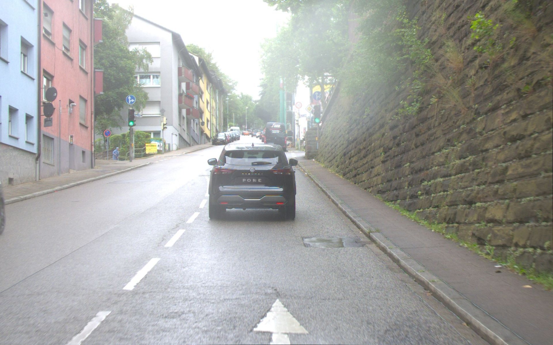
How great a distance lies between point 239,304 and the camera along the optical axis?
9.86m

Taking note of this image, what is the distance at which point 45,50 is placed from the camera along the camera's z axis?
38.2 metres

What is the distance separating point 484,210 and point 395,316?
17.7 feet

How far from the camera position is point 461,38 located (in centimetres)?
1880

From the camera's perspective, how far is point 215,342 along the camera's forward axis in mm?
7995

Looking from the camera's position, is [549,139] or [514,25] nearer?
[549,139]

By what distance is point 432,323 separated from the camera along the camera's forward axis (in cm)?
893

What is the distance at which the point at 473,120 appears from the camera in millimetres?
16192

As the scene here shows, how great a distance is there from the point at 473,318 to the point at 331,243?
758 centimetres

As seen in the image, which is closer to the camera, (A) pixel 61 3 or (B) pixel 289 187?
(B) pixel 289 187

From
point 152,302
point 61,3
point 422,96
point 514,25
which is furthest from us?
point 61,3

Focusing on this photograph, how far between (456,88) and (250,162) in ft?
14.3

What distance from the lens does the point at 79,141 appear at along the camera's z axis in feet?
151

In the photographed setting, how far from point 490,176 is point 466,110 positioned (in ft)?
8.22

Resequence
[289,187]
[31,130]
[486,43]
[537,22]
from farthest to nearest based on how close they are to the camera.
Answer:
[31,130] > [289,187] > [486,43] > [537,22]

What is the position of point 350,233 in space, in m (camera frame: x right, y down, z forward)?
(1.38, 1.17, 17.90)

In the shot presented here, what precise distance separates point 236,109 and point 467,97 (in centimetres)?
502

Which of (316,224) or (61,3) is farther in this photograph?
(61,3)

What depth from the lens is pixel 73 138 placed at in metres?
44.0

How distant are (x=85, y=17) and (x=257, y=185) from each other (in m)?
29.8

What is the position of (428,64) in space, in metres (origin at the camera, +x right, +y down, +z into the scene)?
(3.30, -2.23, 21.17)

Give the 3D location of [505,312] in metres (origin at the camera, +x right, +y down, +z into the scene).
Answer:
(2.07, 1.29, 8.87)

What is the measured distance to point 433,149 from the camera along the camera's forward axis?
64.3 ft
